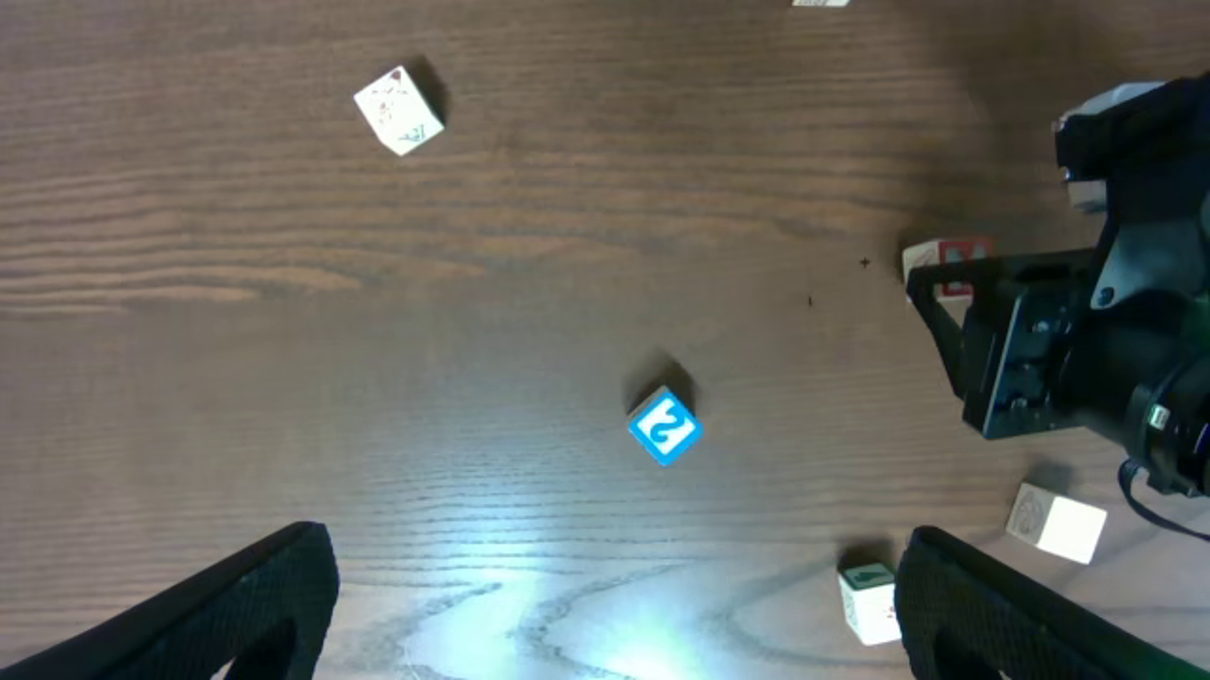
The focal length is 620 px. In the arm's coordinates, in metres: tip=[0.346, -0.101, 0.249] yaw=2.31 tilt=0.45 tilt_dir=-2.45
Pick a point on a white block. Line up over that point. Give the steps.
White block: at (1055, 522)
Going straight down, the gripper lands at: (598, 396)
Error right in the picture: about 0.247 m
Error up in the picture: about -0.064 m
Picture right, in the arm's axes = (cos(yaw), sin(yaw)) = (cos(2.31), sin(2.31)) = (-0.674, 0.739)
Picture up, in the arm's axes = (-sin(yaw), cos(yaw)) = (-0.739, -0.674)
Move = error right * picture right + error up * picture up = 0.247 * (-0.674, 0.739) + (-0.064) * (-0.739, -0.674) = (-0.119, 0.226) m
Target = tip + move = (0.346, -0.101) + (-0.119, 0.226) = (0.227, 0.125) m
Distance to move = sqrt((-0.119)^2 + 0.226^2) = 0.255 m
Lined up before moving (within 0.02 m)? 0.255 >= 0.02, so no
